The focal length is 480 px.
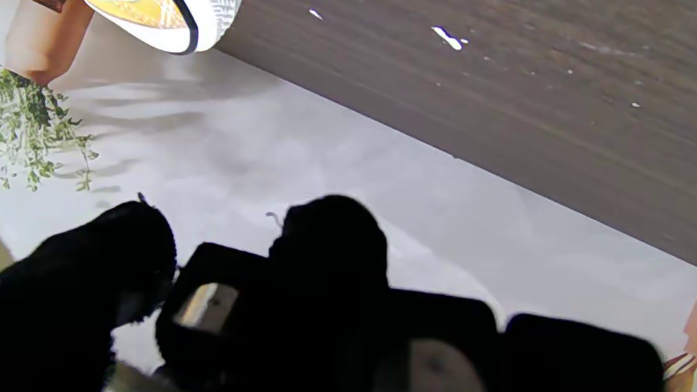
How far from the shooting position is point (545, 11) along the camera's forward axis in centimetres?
14.3

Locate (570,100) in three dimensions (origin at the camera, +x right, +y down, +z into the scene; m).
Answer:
(0.088, -0.038, 0.206)

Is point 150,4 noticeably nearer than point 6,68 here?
Yes

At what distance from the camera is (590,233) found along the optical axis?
46.6cm

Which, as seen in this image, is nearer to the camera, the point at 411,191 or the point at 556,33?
the point at 556,33

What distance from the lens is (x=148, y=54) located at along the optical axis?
0.450m

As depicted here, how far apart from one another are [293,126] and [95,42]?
0.720ft

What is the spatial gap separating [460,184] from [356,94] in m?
0.145

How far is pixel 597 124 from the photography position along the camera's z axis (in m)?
0.221

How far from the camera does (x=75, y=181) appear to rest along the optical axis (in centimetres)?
46.8

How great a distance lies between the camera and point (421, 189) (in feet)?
1.507

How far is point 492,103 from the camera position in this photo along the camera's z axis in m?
0.254

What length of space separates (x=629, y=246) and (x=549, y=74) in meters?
0.342

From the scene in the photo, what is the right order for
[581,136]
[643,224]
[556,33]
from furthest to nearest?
[643,224], [581,136], [556,33]

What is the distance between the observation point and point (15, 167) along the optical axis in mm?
471

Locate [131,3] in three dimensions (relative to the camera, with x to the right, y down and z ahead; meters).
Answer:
(-0.073, -0.065, 0.153)

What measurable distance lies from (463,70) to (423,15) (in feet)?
0.165

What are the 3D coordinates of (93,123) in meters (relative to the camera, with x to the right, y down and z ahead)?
(-0.260, -0.073, 0.461)

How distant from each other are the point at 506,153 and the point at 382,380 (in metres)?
0.321

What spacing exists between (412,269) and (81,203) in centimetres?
34.2

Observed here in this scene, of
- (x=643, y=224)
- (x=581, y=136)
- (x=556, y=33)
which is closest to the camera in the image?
(x=556, y=33)

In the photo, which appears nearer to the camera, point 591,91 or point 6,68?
point 591,91

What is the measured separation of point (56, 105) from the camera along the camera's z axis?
0.461 metres
